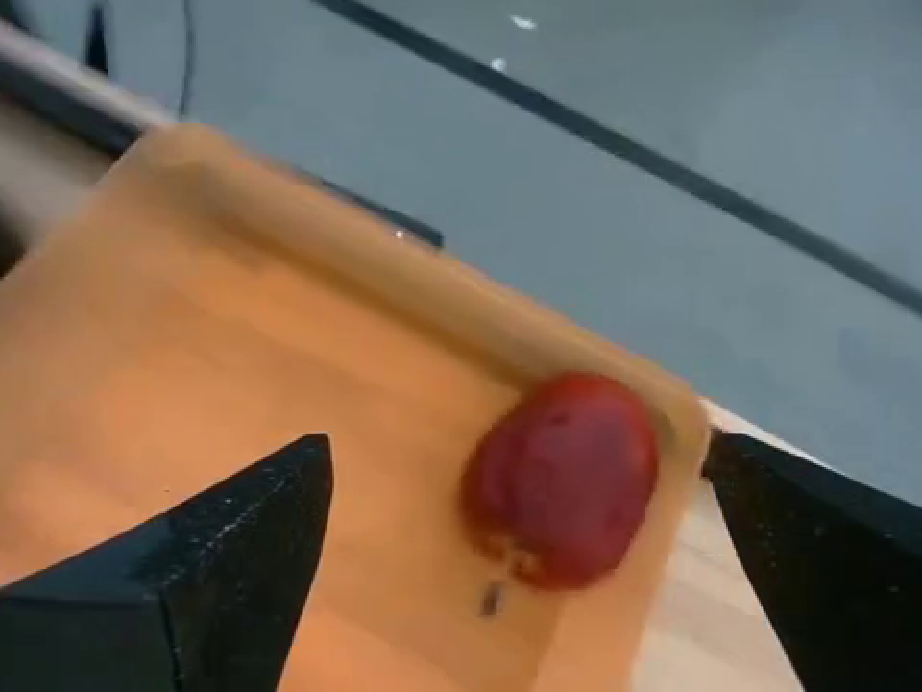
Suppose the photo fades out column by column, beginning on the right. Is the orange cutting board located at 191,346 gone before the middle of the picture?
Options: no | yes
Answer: no
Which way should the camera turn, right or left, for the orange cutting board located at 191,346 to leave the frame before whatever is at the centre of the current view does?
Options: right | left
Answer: right
